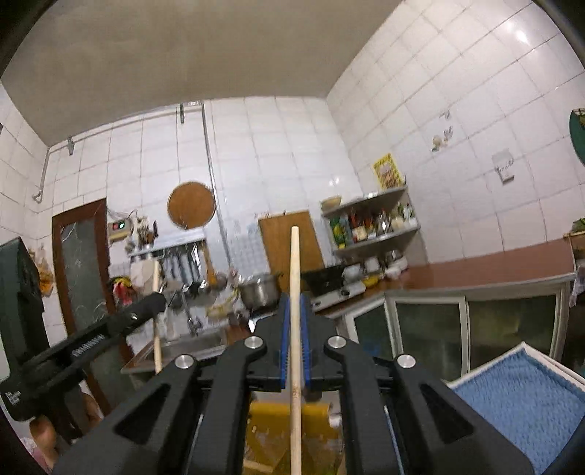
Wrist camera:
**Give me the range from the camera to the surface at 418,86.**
I'd estimate 115.6 centimeters.

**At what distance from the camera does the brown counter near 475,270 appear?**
Approximately 87.1 centimeters.

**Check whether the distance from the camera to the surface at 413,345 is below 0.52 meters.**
no

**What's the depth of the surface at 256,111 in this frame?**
Close to 187.2 centimeters.

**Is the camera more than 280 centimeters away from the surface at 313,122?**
no

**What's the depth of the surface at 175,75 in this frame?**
126.2 centimeters from the camera.

